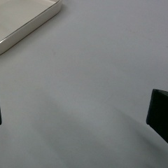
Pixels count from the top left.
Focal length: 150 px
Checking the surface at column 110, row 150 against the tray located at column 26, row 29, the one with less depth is the surface at column 110, row 150.
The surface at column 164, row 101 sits 3.3 inches from the camera.
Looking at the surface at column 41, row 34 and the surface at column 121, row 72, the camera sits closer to the surface at column 121, row 72.
